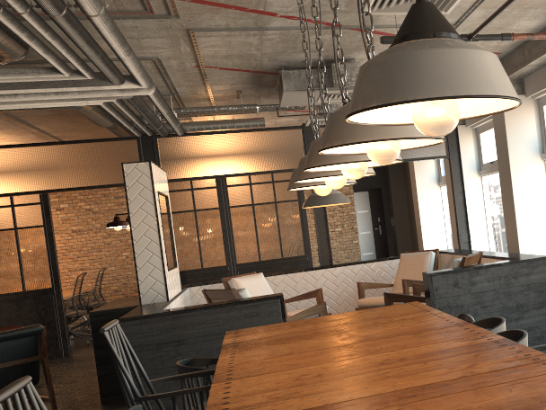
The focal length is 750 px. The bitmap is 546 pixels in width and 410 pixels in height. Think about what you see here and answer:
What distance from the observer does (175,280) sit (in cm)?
844

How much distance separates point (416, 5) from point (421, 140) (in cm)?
82

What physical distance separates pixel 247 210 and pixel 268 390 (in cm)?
894

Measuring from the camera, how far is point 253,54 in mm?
7987

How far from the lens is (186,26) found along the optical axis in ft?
22.5

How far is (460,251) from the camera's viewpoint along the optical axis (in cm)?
929

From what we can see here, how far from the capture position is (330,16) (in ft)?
21.8

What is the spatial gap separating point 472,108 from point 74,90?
598 cm

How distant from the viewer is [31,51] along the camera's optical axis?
758 centimetres

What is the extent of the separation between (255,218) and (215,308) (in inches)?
209

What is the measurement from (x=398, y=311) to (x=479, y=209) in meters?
7.48

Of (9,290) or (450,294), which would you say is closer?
(450,294)

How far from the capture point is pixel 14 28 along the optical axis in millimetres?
5333

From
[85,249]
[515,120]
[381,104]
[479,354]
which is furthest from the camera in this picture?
[85,249]

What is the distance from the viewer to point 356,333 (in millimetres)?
3893

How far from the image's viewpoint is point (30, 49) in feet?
24.6

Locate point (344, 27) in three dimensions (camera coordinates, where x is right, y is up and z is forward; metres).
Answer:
(0.61, 1.59, 6.98)

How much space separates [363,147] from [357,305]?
6.78 metres

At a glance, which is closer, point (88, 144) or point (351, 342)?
point (351, 342)

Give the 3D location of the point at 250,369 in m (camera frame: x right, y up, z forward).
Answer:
(-0.08, -0.68, 3.35)

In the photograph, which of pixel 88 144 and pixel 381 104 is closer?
pixel 381 104

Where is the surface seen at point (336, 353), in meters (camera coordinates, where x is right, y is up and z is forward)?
(0.26, -0.65, 3.36)

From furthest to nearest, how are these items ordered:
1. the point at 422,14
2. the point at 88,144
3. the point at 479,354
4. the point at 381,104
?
the point at 88,144 > the point at 479,354 > the point at 422,14 > the point at 381,104
